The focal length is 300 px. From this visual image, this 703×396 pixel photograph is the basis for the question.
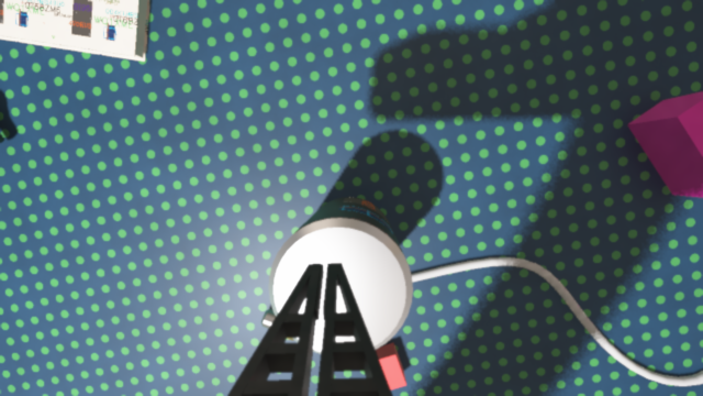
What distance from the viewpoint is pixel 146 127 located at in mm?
254

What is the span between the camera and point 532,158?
244mm

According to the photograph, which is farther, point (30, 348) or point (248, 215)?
point (30, 348)

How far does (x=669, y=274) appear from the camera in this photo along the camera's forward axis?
0.25m

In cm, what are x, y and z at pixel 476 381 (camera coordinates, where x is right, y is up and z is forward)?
(11.2, -16.4, 26.6)

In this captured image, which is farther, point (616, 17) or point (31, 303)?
point (31, 303)

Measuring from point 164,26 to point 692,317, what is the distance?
1.659 ft

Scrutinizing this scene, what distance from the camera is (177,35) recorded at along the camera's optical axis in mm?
245

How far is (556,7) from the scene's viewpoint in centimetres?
23.1

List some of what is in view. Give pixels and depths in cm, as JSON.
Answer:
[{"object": "can", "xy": [360, 259], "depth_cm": 14.6}, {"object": "block", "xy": [391, 365], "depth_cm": 25.0}]

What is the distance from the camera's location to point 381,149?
0.25 meters

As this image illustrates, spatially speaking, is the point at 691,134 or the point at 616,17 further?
the point at 616,17

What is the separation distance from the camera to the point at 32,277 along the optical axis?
0.27m

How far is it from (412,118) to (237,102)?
0.15 metres

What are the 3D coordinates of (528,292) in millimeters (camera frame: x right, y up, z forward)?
(153, -81, 256)

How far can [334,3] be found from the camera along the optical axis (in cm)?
23.8

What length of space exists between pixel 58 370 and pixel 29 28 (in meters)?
0.30

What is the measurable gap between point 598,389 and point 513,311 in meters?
0.10
